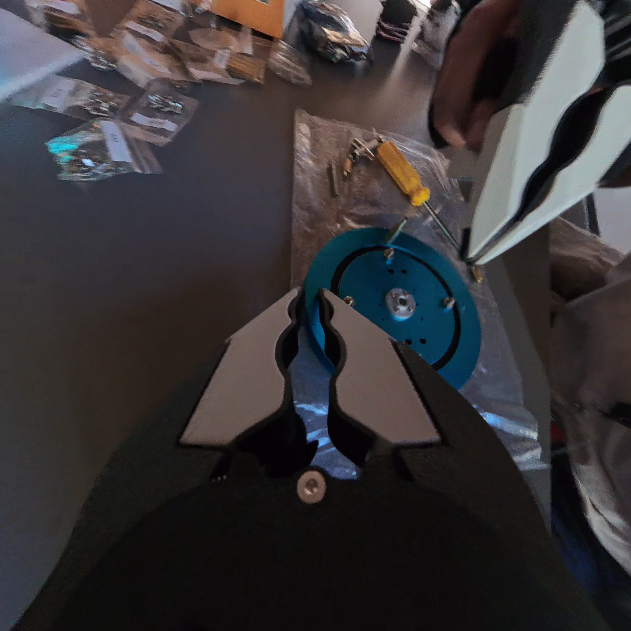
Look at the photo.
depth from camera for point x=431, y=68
about 0.373m
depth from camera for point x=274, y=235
about 0.194m
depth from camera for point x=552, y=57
about 0.105m
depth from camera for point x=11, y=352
about 0.127m
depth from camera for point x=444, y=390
about 0.077m
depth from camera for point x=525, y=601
about 0.039m
